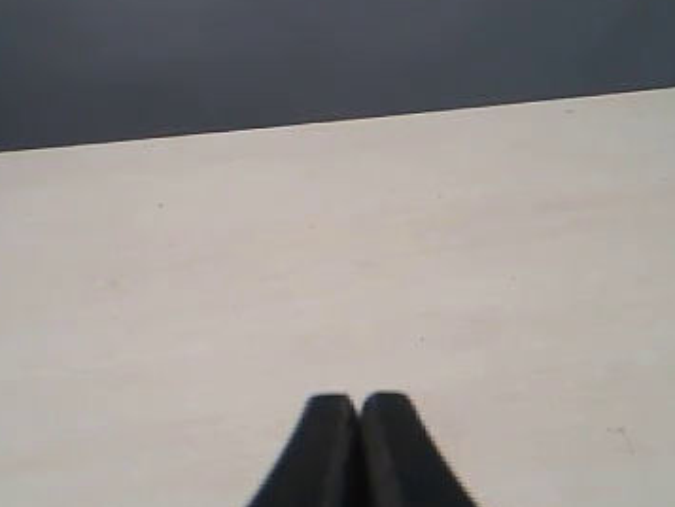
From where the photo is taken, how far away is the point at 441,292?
0.49 metres

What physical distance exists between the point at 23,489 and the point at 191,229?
0.21m

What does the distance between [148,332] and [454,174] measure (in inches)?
9.55

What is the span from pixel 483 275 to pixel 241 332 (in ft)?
0.45

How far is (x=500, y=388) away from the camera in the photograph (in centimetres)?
42.4

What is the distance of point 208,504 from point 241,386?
71mm

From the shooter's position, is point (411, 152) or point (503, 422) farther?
point (411, 152)

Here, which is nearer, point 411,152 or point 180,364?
point 180,364

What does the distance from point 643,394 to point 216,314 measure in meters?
0.21

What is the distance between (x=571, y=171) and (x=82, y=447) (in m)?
0.37

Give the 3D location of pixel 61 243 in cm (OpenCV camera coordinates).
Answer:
(-16.1, -0.6, 54.5)

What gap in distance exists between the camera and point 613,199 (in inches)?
22.81

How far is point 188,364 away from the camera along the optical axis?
446 mm

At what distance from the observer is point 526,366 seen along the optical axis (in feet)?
1.44

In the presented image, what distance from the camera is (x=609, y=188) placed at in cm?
59.2

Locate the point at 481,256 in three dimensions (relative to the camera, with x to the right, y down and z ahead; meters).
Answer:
(0.081, 0.002, 0.523)

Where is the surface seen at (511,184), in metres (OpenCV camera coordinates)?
(0.113, -0.045, 0.600)

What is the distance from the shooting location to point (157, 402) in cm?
42.3

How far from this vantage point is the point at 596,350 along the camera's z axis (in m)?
0.45

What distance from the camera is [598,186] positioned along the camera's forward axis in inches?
23.42

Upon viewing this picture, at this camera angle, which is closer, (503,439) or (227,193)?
(503,439)
